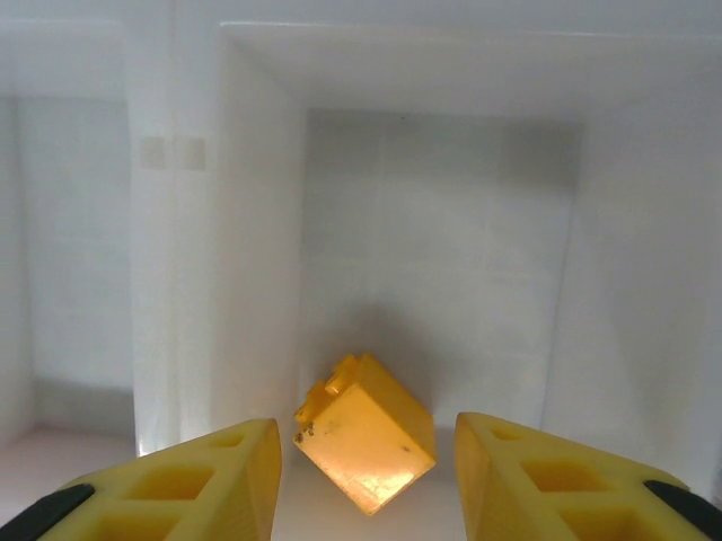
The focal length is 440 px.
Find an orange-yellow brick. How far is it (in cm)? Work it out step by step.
Location: (367, 449)
Edge pixels: (317, 383), (414, 480)
Span in pixels = √((414 - 317)² + (480 - 383)²) = 137 px
True span ≈ 4.7 cm
Distance from the camera = focal length × true span / span in pixels = 440 × 4.7 / 137 = 15.1 cm
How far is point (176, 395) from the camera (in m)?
0.10
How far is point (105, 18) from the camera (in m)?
0.09
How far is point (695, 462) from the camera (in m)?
0.09
